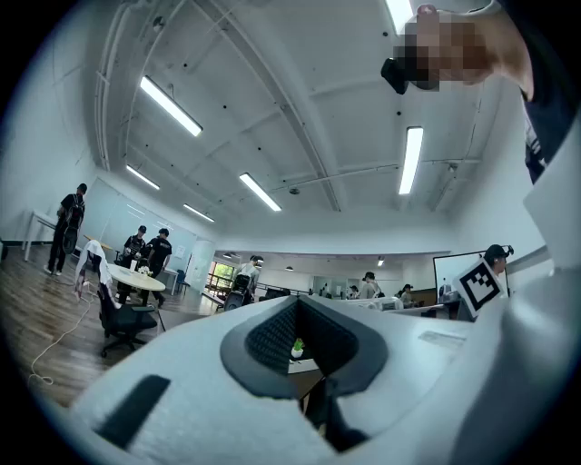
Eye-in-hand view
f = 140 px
Give me the direct distance from the point at (172, 237) to the point at (179, 287). In meters, please. Return JSON. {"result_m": 1.90}
nearer the camera? the point at (348, 231) or the point at (231, 204)
Return JSON. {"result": "point at (348, 231)"}
Depth of the point at (411, 207) from the viewer (meters)? Return JSON. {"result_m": 2.82}
Need to know the nearer one: the point at (172, 237) or the point at (272, 142). Return JSON. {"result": "point at (272, 142)"}
